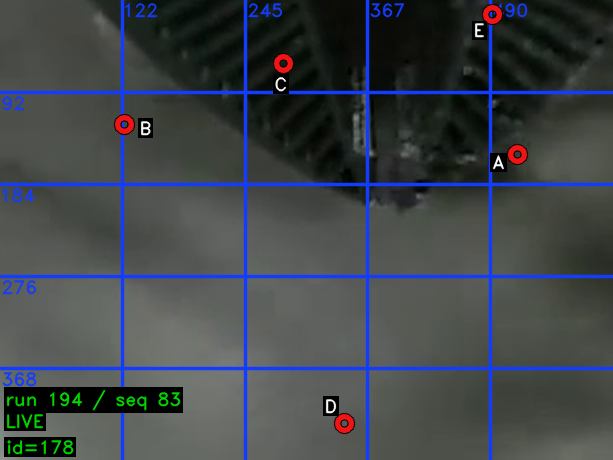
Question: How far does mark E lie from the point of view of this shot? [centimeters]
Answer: 9.6

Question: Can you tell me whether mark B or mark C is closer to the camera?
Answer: mark C

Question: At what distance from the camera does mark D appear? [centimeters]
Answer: 13.9

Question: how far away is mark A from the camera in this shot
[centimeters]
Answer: 15.2

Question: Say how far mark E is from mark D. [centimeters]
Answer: 7.0

